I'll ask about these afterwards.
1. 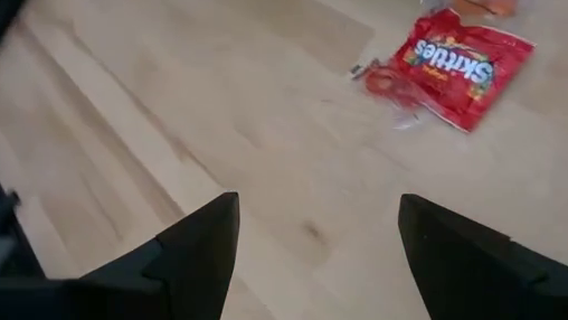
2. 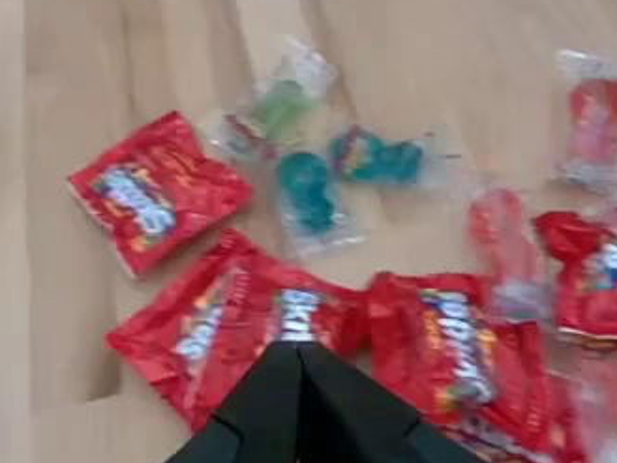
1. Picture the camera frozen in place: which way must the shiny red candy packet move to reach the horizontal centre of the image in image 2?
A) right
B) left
A
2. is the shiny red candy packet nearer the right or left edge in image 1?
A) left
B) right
B
